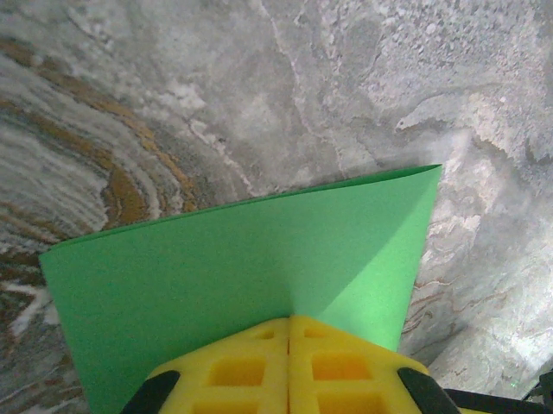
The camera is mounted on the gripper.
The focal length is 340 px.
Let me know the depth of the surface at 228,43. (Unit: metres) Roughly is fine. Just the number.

0.06

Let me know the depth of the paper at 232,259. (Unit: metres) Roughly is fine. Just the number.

0.07

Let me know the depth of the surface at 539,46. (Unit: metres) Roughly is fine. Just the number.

0.11

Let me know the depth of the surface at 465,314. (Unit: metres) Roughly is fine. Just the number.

0.16

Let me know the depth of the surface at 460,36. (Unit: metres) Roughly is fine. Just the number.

0.09

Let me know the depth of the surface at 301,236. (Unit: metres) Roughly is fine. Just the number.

0.08

